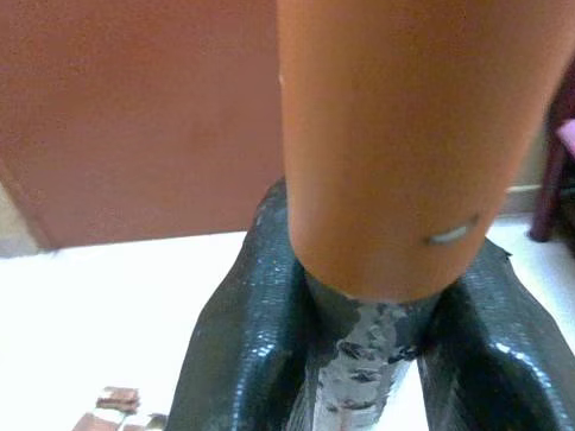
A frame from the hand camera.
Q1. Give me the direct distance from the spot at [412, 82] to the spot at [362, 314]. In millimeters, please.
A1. Around 31mm

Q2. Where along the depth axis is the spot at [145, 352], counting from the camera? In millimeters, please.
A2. Around 1059mm

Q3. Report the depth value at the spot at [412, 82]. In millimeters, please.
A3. Around 51mm

